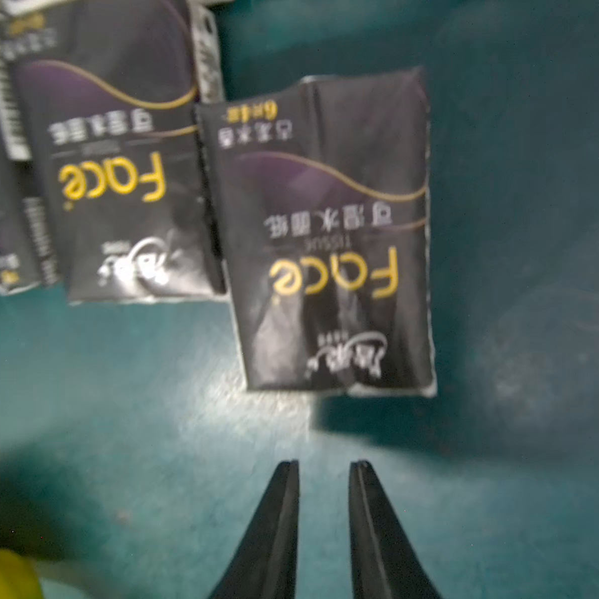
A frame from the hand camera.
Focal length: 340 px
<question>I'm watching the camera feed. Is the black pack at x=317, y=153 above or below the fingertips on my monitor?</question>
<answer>above</answer>
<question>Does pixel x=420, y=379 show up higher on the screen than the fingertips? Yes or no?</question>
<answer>yes</answer>
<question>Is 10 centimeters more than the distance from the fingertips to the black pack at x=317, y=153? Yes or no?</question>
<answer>yes</answer>
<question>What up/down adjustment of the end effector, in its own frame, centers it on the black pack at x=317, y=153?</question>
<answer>up 8.1 centimeters</answer>
